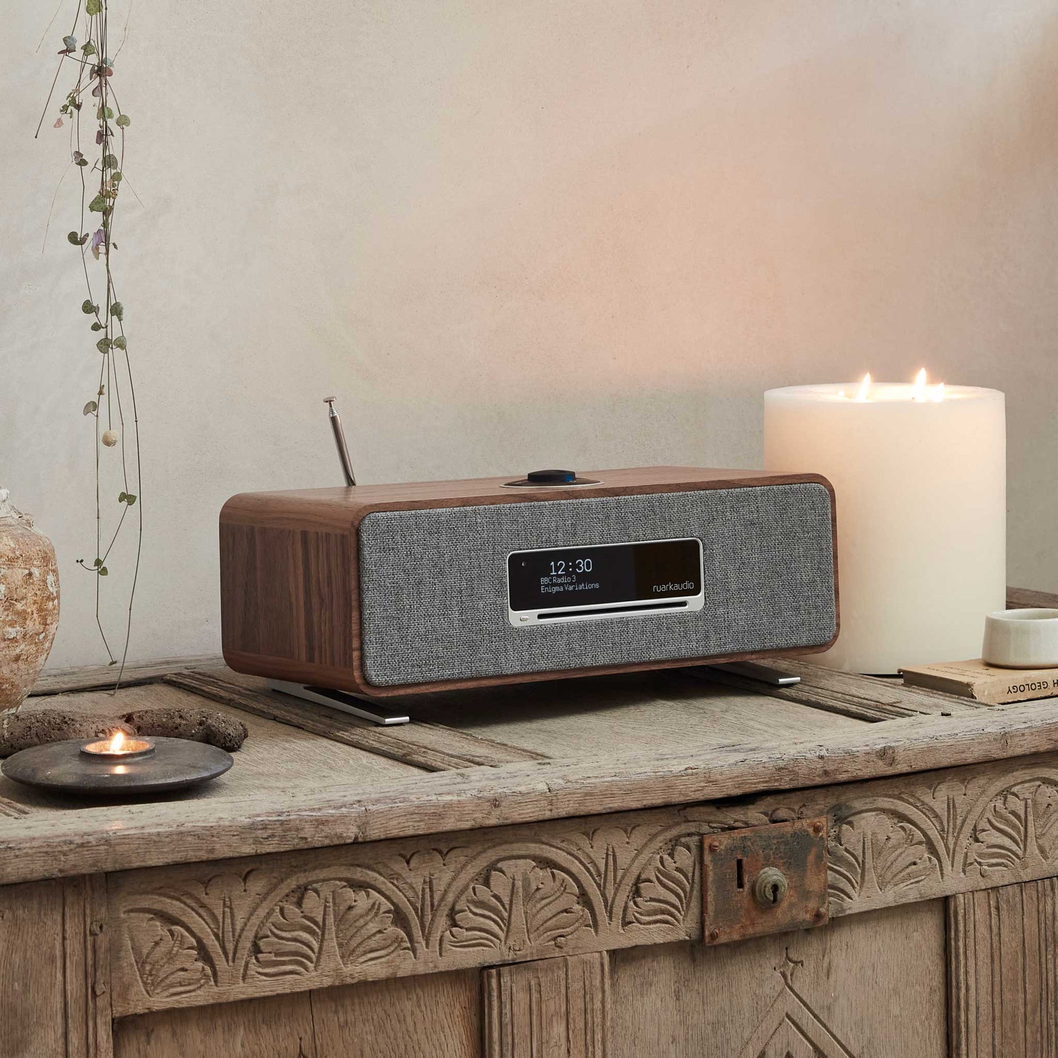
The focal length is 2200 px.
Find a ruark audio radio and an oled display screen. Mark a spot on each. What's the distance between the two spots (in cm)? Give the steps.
Ruark audio radio: at (525, 579), depth ~ 167.4 cm
Oled display screen: at (604, 573), depth ~ 170.3 cm
Difference in the image plane ~ 6.2 cm
Depth difference = 170.3 - 167.4 = 2.9 cm
Distance = sqrt(difference in the image plane**2 + depth difference**2) = sqrt(6.2**2 + 2.9**2) = 6.8 cm
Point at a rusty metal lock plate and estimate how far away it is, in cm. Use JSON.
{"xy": [764, 881], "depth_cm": 157.4}
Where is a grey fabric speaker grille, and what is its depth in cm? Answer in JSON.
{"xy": [470, 581], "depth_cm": 165.3}
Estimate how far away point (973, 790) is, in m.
1.66
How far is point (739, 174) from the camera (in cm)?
222.6
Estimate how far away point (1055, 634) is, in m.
1.76
